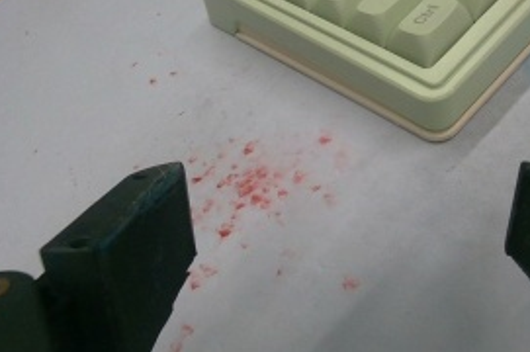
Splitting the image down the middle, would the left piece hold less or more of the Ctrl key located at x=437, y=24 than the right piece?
less
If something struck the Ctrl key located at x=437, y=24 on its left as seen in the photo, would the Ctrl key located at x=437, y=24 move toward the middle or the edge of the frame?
the edge
